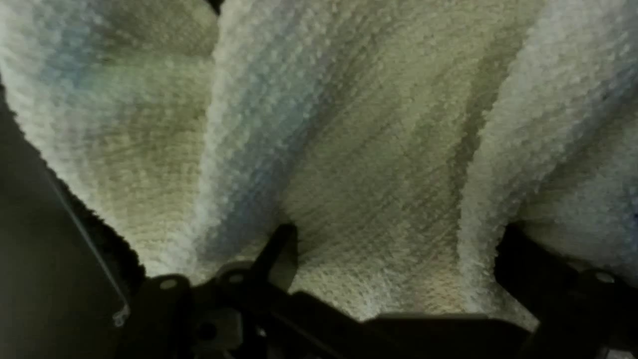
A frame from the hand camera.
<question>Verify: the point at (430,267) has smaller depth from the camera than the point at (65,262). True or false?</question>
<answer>True.</answer>
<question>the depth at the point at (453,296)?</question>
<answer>About 13.2 cm from the camera.</answer>
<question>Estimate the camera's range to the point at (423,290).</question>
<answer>It's about 13.1 cm away.</answer>
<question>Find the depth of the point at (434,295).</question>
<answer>That's 13.2 cm.</answer>
